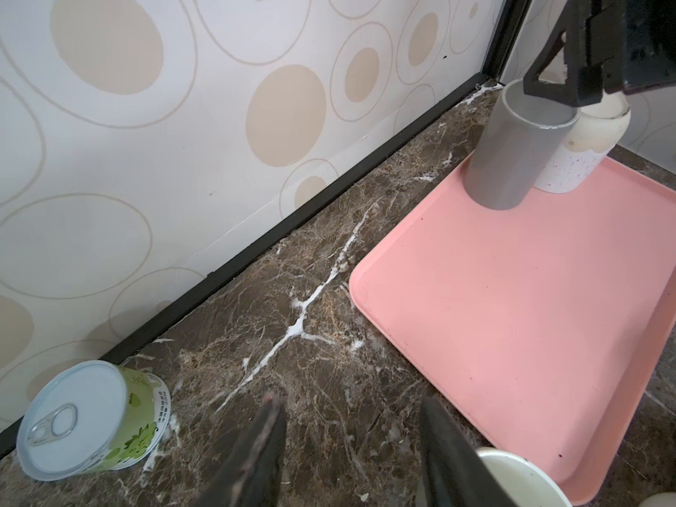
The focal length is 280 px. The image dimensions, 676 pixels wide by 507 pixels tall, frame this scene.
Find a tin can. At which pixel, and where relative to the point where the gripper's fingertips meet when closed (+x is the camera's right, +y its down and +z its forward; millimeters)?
(86, 417), offset (-195, 66, 133)

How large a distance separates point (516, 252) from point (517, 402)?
15.3cm

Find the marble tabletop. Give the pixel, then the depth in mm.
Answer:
(301,351), 295 mm

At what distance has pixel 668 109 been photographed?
38.3 cm

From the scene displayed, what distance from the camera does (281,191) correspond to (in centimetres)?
37.4

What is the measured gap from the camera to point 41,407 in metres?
0.232

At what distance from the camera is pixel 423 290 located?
311 mm

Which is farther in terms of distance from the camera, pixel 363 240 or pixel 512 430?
pixel 363 240

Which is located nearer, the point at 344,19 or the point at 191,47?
the point at 191,47

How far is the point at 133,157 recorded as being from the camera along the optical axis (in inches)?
9.52

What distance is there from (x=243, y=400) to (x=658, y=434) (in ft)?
1.240

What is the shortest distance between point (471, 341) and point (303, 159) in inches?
11.02

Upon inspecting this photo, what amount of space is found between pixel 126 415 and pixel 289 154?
27.9 centimetres

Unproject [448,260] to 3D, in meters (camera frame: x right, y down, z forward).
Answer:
(0.129, 0.007, 0.325)

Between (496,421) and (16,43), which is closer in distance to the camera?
(16,43)

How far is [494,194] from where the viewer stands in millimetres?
335

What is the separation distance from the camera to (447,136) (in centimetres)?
42.1

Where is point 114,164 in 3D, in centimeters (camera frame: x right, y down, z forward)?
(-17.7, -6.6, 23.6)

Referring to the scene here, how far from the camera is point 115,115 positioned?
8.55 inches
